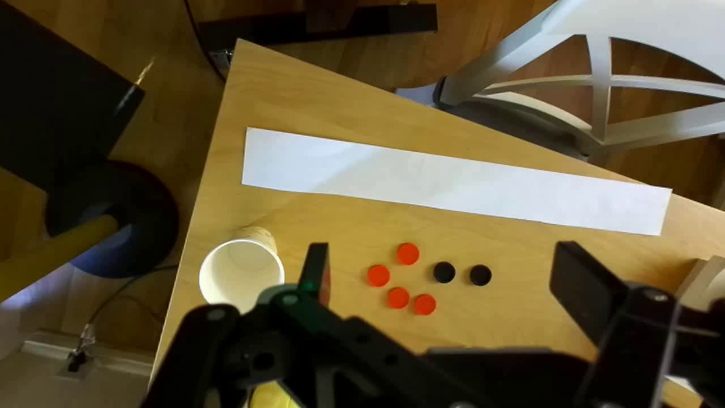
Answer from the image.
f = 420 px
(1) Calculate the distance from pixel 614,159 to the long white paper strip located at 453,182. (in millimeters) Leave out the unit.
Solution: 1131
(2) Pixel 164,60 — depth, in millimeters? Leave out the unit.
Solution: 1214
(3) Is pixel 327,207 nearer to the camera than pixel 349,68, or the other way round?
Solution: pixel 327,207
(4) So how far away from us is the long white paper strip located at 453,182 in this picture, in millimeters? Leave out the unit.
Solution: 579
